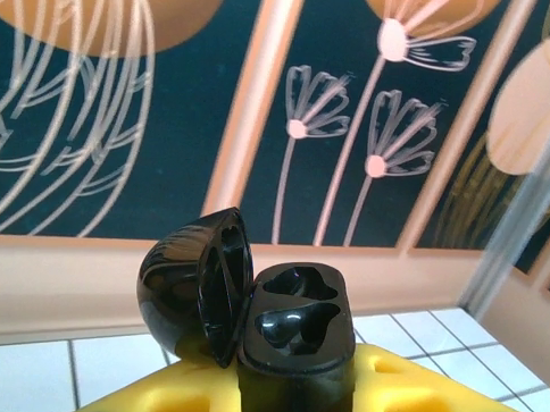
Q: The spot at column 452, row 331 — depth in millimeters? Leave out the unit.
A: 776
Q: The spot at column 368, row 267 is how far from the camera in millimeters? Leave out the unit.
A: 735
Q: What's the distance to the spot at column 175, row 334 from the camera position in millimeters? Leave out the unit.
A: 73
